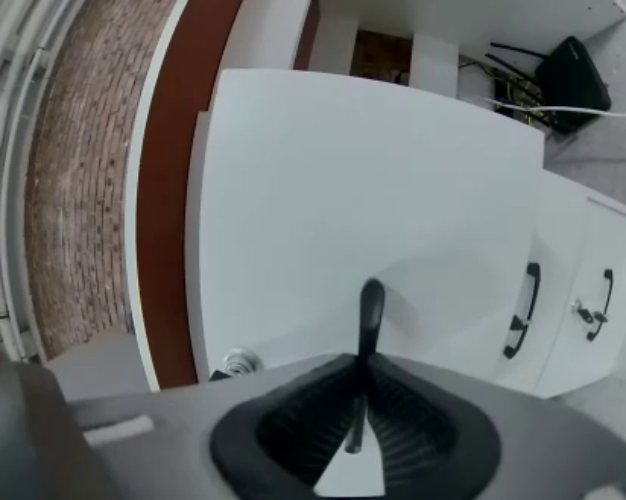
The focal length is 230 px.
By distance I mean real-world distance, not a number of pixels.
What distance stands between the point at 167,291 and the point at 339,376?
18.3cm

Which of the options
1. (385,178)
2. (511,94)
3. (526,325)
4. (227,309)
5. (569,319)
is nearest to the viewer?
(385,178)

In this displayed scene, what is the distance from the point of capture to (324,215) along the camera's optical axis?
0.092 m

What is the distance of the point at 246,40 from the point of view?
0.628 feet

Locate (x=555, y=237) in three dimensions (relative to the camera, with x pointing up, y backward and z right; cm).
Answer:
(1.2, -17.1, 26.9)

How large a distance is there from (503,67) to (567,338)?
2.697ft

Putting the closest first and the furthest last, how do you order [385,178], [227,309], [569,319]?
[385,178] → [227,309] → [569,319]

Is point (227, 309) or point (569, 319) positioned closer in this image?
point (227, 309)

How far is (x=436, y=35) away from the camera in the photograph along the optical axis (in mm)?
453

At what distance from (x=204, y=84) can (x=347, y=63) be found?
23.03 inches

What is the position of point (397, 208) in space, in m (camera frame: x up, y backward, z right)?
(0.017, -0.087, 0.033)

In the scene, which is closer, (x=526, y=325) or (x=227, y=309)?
(x=227, y=309)

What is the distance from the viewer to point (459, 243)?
85mm

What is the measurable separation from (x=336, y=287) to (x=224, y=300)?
0.054 metres

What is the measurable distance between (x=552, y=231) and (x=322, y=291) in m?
0.270

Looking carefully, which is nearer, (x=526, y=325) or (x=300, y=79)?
(x=300, y=79)

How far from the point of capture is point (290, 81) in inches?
3.54

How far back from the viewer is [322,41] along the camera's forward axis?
22.03 inches

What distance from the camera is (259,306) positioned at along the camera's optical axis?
0.349ft

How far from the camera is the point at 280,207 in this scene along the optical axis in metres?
0.095

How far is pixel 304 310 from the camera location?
0.336 feet

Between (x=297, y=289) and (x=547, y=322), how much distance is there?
12.42 inches

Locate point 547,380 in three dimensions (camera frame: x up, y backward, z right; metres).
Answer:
(-0.203, -0.202, 0.331)
